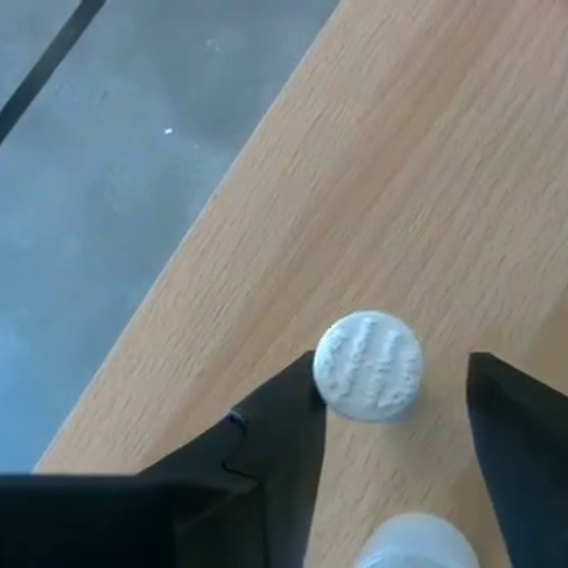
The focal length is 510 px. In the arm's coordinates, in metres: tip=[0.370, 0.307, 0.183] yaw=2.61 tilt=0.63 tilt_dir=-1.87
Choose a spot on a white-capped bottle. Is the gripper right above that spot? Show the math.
White-capped bottle: at (369, 366)
Going straight down, the gripper lands at: (407, 378)
Error right in the picture ≈ -0.003 m
Error up in the picture ≈ -0.001 m
Picture right, in the arm's axes = (cos(yaw), sin(yaw)) = (cos(2.61), sin(2.61)) = (-0.862, 0.507)
Picture up, in the arm's axes = (-sin(yaw), cos(yaw)) = (-0.507, -0.862)
Move = error right * picture right + error up * picture up = -0.003 * (-0.862, 0.507) + (-0.001) * (-0.507, -0.862) = (0.003, -0.001) m
Goal = tip + move = (0.370, 0.307) + (0.003, -0.001) = (0.373, 0.306) m
Length of the move = sqrt(0.003^2 + (-0.001)^2) = 0.003 m
Lined up (within 0.02 m)? 0.003 < 0.02, so yes
